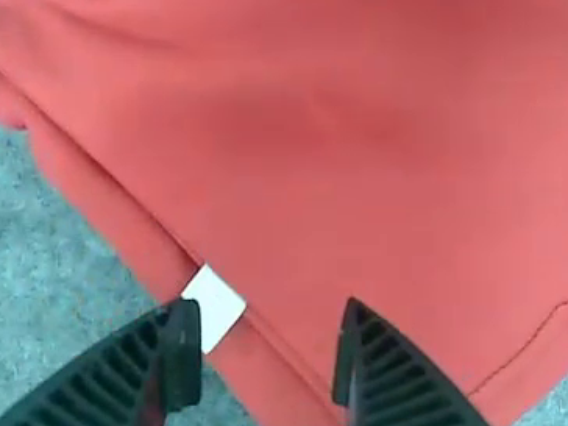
**The folded red shirt at [362, 97]: less than 40 cm from camera? Yes or no?**
yes

**The spot at [241, 44]: less than 11 cm from camera? Yes or no?**
no

**The spot at [543, 266]: less than 14 cm from camera? Yes or no?**
no

**The spot at [462, 255]: less than 7.5 cm from camera? Yes or no?**
no

**The spot at [21, 116]: less than 33 cm from camera? Yes or no?**
yes

**The spot at [223, 67]: less than 9.7 cm from camera? Yes or no?**
no

